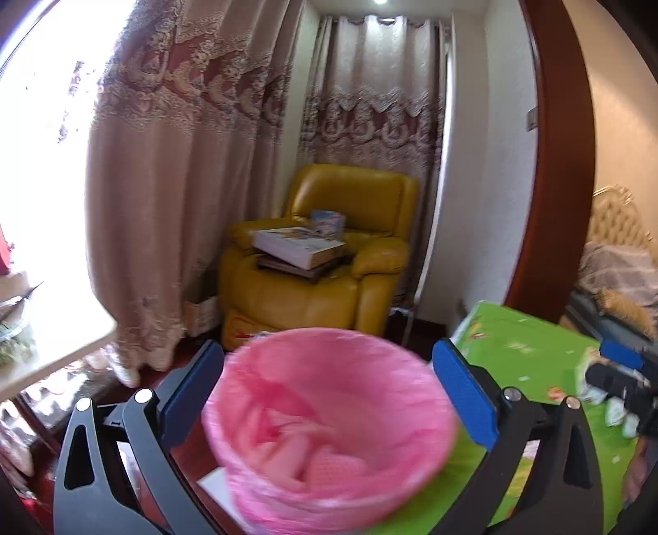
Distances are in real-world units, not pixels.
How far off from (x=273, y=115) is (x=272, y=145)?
20.5cm

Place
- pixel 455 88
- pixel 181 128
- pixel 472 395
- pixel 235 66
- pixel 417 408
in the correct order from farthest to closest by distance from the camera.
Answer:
pixel 455 88, pixel 235 66, pixel 181 128, pixel 417 408, pixel 472 395

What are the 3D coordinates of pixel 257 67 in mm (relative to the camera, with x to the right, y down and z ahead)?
(-413, -1165, 1069)

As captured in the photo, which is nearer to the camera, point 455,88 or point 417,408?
point 417,408

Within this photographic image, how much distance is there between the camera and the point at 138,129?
1.970 ft

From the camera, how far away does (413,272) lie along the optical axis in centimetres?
180.6

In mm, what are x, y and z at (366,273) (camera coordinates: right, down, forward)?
(157, 14, 1052)

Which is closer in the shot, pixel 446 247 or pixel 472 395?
pixel 472 395

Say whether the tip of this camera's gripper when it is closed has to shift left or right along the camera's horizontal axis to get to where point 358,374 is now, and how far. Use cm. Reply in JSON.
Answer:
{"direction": "right", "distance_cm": 4.1}

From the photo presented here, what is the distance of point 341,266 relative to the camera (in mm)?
1257

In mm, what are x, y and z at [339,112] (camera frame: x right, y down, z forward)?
(78, -1221, 1690)

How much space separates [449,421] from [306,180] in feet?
5.511

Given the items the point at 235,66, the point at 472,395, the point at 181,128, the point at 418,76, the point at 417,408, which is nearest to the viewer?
the point at 472,395

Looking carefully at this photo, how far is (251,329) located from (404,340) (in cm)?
108.8

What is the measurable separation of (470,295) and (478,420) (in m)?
1.454

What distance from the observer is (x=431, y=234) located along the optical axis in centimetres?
165.8

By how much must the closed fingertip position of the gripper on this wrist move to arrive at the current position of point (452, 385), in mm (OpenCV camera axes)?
(52, 14, -41)

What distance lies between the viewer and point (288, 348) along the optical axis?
32.1 cm

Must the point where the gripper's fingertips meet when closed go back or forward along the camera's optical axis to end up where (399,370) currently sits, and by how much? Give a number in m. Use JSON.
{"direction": "forward", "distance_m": 0.156}

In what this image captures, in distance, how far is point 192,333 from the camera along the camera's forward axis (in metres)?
1.147

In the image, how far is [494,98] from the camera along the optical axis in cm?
102.6

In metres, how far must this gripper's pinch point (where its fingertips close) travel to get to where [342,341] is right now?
0.208

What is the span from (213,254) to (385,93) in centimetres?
163.7

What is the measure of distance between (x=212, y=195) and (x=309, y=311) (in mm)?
781

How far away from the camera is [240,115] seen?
3.770 ft

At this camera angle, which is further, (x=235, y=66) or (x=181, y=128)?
(x=235, y=66)

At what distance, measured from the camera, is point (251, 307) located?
1.120 meters
